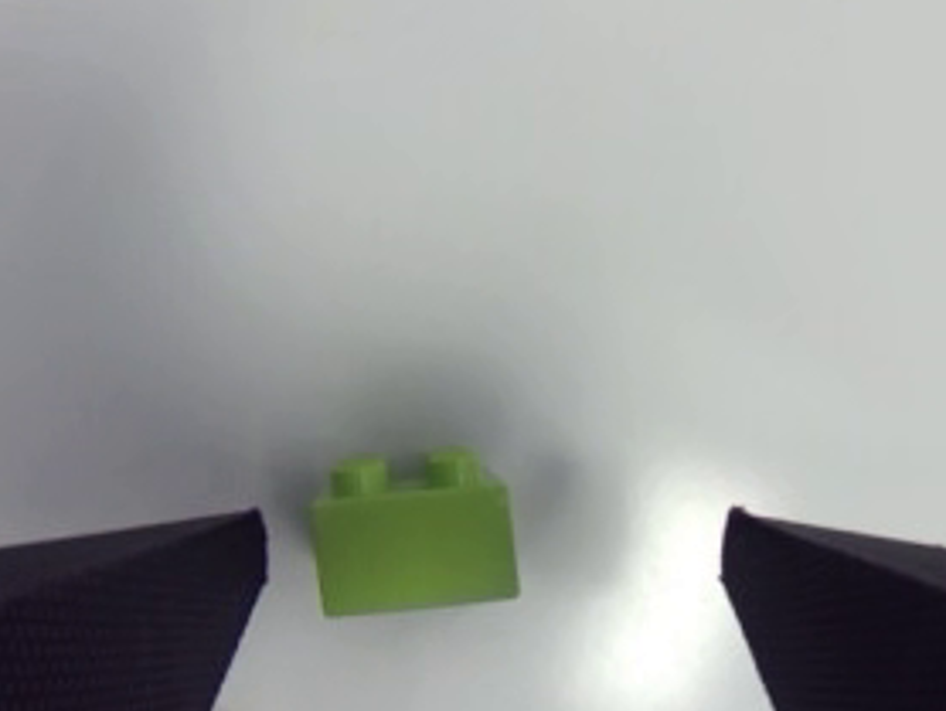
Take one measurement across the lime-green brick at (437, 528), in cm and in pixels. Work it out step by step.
Physical span ~ 3.1 cm
Endpoints: (312, 542), (512, 520)
Span in the image = sqrt((512 - 312)**2 + (542 - 520)**2) = 201 px
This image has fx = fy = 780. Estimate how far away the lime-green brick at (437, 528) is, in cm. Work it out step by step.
Depth = focal length * physical span / span in the image = 780 * 3.1 / 201 = 12.0 cm
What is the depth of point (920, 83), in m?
0.171
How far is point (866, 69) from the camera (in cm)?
16.9
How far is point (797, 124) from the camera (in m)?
0.165
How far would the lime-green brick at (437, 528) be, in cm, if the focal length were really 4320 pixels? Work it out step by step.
Depth = focal length * physical span / span in the image = 4320 * 3.1 / 201 = 66.6 cm
